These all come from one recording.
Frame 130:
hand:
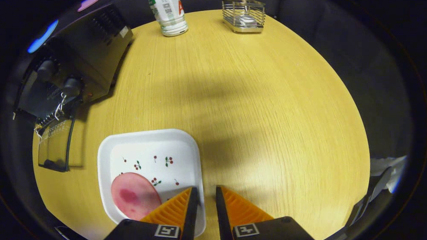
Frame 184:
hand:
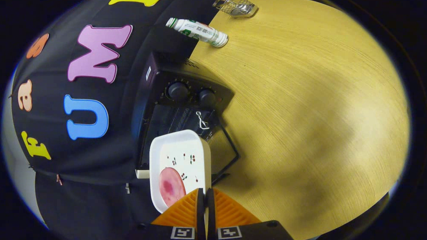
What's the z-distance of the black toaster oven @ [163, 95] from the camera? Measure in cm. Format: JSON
{"value_cm": 24}
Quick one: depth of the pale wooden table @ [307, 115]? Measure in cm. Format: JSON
{"value_cm": 20}
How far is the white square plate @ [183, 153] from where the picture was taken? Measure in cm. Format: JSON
{"value_cm": 19}
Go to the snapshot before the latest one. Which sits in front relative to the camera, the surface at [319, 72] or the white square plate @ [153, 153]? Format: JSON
{"value": "white square plate @ [153, 153]"}
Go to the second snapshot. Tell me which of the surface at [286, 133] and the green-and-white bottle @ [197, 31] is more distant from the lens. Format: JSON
{"value": "green-and-white bottle @ [197, 31]"}
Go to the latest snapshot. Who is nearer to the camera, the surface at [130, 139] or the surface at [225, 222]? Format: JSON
{"value": "surface at [225, 222]"}
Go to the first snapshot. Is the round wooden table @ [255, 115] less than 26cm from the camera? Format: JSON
{"value": true}
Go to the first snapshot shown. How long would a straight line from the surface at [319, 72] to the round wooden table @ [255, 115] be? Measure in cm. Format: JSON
{"value_cm": 18}
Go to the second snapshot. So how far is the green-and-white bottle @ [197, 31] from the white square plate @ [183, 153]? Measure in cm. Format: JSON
{"value_cm": 37}
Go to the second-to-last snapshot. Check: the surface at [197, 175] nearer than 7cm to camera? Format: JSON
{"value": false}
